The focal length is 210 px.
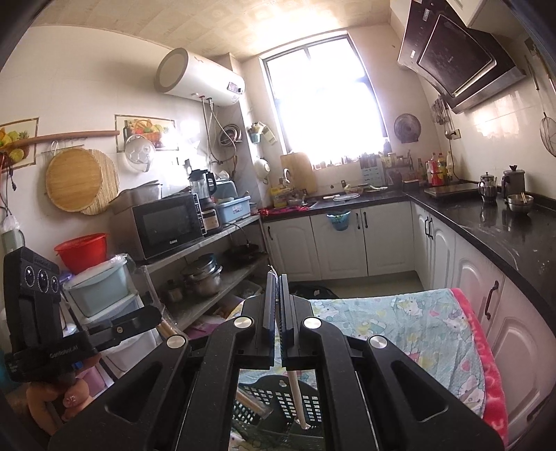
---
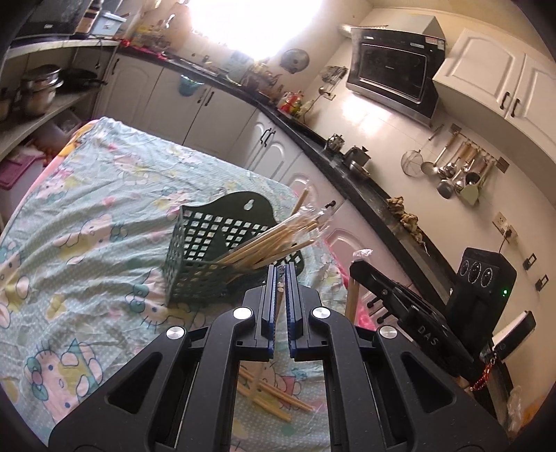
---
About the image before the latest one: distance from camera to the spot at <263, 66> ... 2.06 m
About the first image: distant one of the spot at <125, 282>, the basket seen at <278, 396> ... the spot at <125, 282>
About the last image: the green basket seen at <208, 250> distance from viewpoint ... 0.29 m
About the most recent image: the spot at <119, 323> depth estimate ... 0.18 m
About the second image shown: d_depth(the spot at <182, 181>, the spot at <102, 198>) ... 0.18 m
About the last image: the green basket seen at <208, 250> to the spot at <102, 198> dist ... 0.23 m
